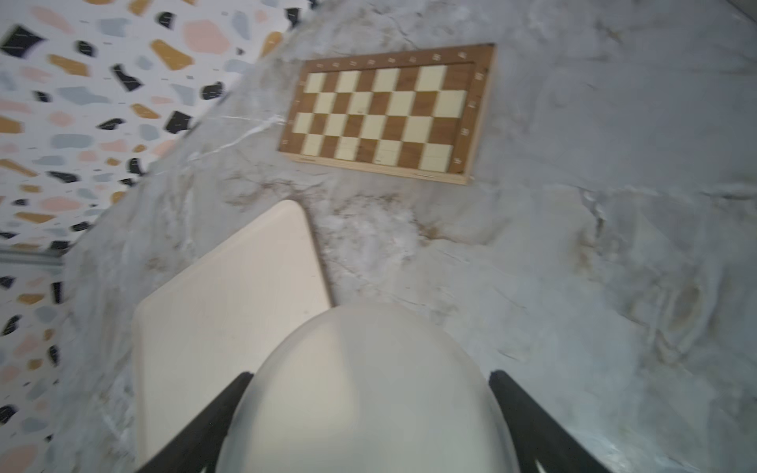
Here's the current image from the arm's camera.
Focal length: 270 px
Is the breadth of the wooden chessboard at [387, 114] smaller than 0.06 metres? no
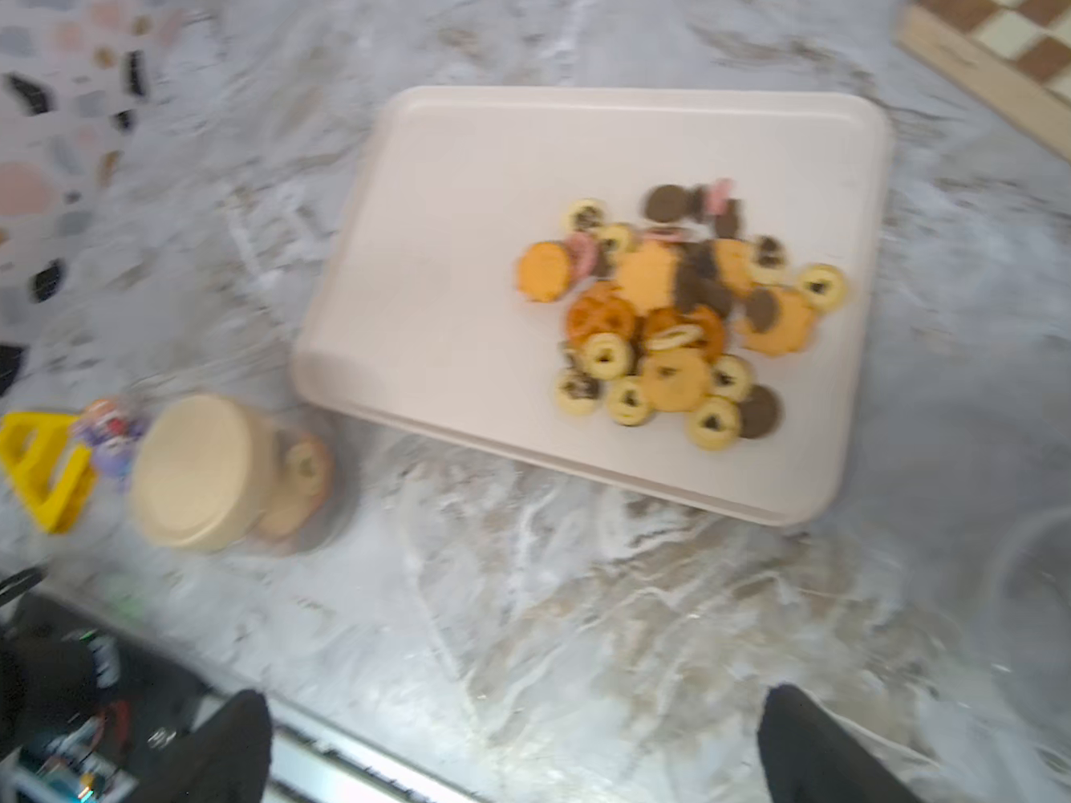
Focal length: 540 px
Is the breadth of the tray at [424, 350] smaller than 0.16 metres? no
